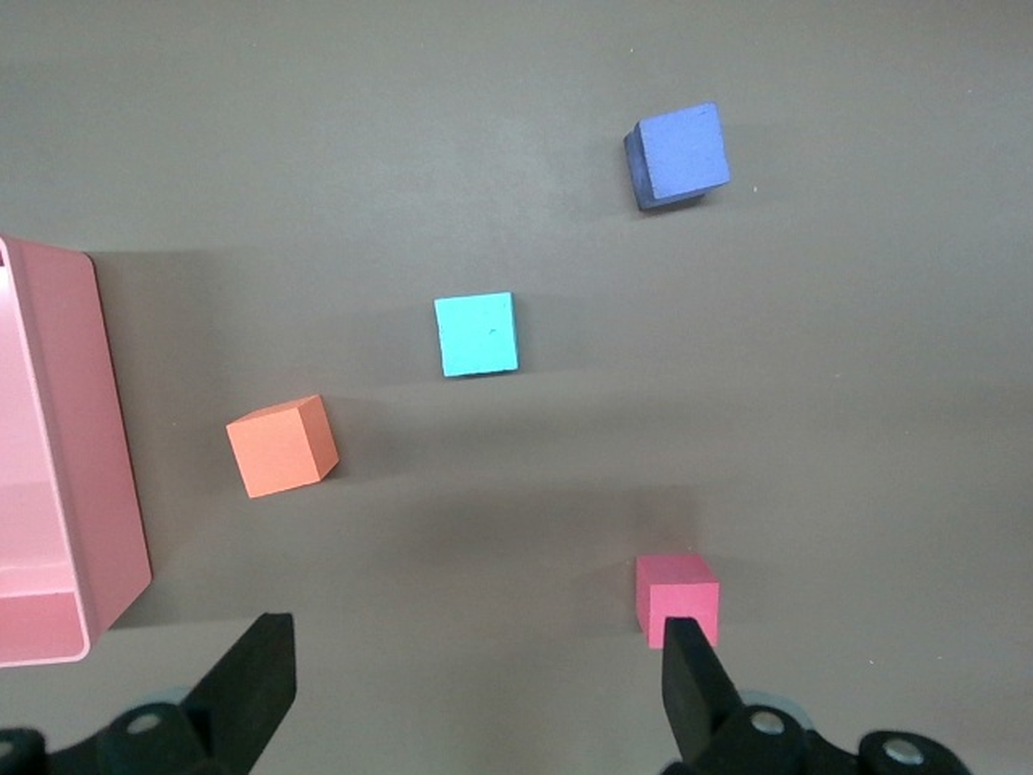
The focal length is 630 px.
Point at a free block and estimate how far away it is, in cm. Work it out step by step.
Location: (675, 149)
Edge pixels: (630, 168), (724, 144)
Apparent size = √((724 − 630)² + (168 − 144)²) = 97 px
Real size ≈ 7.4 cm
Distance = focal length × real size / apparent size = 630 × 7.4 / 97 = 48.1 cm
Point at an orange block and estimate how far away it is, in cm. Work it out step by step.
Location: (284, 448)
Edge pixels: (237, 460), (330, 433)
Apparent size = √((330 − 237)² + (460 − 433)²) = 97 px
Real size ≈ 7.6 cm
Distance = focal length × real size / apparent size = 630 × 7.6 / 97 = 49.4 cm
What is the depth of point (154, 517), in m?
0.563
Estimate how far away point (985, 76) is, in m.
0.512
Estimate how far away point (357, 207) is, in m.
0.520
